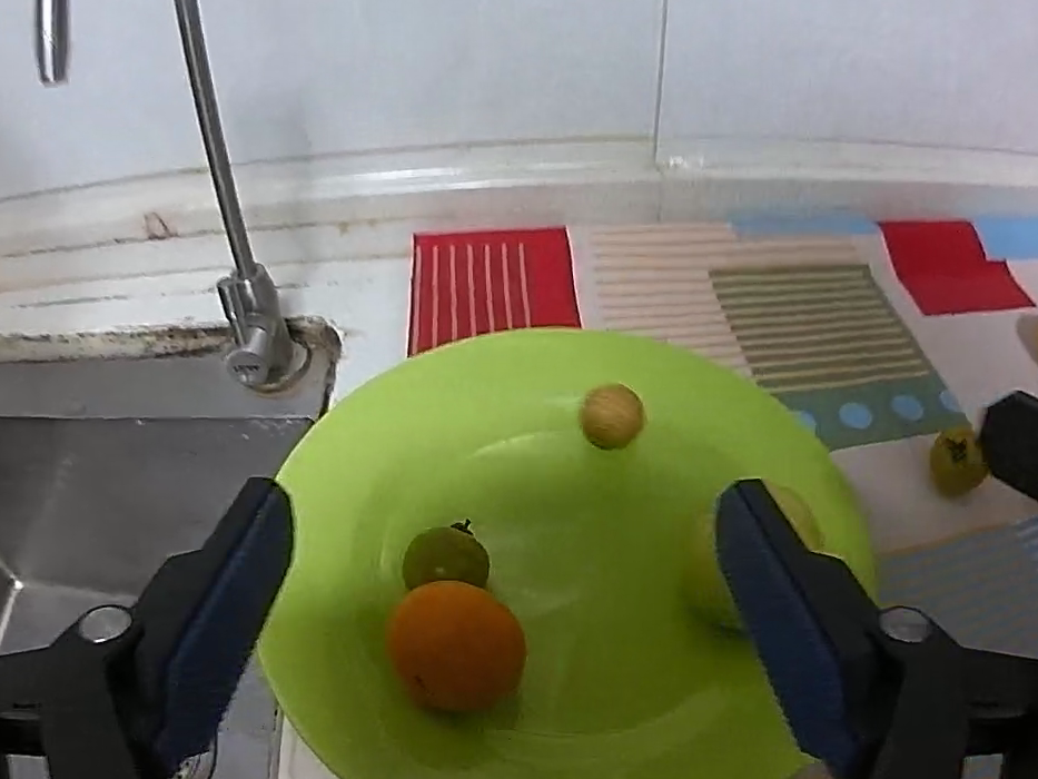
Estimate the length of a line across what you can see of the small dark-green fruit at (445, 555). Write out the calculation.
Real size ≈ 2.8 cm
Opposite edges: (402, 557), (487, 554)
Apparent size = √((487 − 402)² + (557 − 554)²) = 85 px
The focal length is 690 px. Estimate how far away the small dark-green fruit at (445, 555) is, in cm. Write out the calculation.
Distance = focal length × real size / apparent size = 690 × 2.8 / 85 = 22.7 cm
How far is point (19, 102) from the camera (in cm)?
34.0
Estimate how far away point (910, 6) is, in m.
0.34
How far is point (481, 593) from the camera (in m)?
0.19
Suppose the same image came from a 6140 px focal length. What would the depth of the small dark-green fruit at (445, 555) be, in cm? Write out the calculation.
Distance = focal length × real size / apparent size = 6140 × 2.8 / 85 = 202.3 cm
